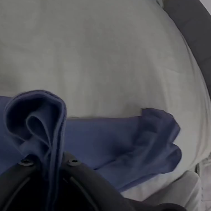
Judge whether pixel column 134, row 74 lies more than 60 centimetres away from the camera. no
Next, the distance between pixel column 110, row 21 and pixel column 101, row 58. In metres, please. About 0.173 metres, straight-line.
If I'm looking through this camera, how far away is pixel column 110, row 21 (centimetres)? 45.2 centimetres.
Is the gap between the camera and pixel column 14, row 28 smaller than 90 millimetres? no
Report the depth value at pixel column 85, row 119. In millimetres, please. Close to 281 millimetres.
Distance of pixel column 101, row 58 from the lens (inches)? 14.3 inches, roughly.
